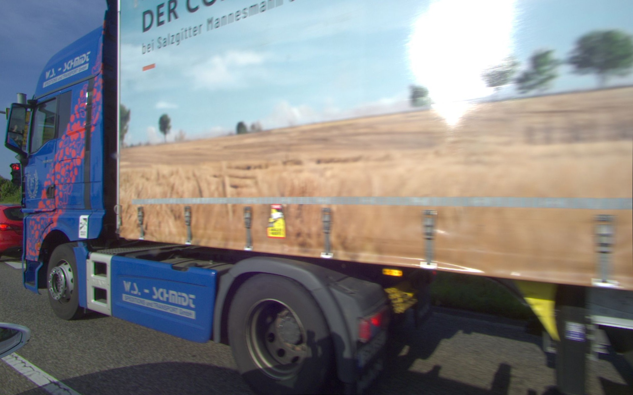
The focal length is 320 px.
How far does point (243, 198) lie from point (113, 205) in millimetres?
2583

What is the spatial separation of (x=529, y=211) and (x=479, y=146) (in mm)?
633

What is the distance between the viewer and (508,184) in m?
2.11

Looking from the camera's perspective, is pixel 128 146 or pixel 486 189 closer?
pixel 486 189

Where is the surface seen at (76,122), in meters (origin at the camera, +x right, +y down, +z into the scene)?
(-3.06, -0.99, 4.12)

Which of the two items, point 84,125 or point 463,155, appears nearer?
point 463,155

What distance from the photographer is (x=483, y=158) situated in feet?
6.77

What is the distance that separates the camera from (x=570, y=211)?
5.17 ft

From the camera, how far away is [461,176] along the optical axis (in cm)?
199

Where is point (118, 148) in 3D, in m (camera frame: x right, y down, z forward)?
(-2.09, -0.56, 3.40)

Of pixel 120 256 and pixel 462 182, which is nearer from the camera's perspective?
pixel 462 182

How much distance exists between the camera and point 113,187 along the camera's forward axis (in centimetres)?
401

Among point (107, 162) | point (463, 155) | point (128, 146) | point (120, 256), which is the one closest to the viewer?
point (463, 155)

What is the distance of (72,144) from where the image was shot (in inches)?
162

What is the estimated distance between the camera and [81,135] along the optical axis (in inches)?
158

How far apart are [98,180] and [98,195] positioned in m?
0.17

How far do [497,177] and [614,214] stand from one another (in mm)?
654

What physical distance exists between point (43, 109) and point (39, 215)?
1.54 metres

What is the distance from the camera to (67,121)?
4178 mm

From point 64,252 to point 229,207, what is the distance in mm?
2953

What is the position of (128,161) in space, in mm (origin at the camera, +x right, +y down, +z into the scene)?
(-1923, -414, 3303)

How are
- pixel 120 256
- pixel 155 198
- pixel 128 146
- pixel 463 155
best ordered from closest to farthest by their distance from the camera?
pixel 463 155 → pixel 155 198 → pixel 128 146 → pixel 120 256

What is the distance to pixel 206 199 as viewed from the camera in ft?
8.68
